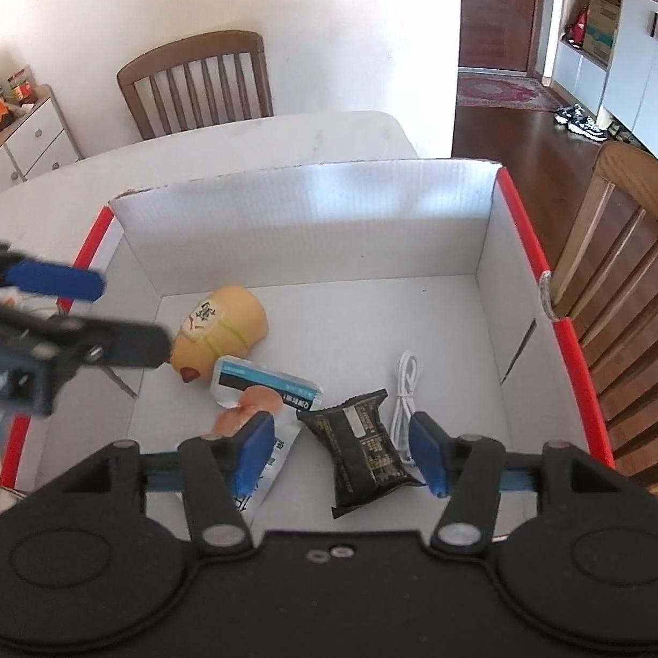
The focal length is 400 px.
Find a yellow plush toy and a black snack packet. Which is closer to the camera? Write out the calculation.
Yellow plush toy: pixel (221, 328), depth ~ 25.1 cm
Black snack packet: pixel (366, 446), depth ~ 21.3 cm
Compare the depths: 21.3 < 25.1
Answer: black snack packet
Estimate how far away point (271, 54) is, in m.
0.93
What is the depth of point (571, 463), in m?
0.07
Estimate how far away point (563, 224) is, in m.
1.42
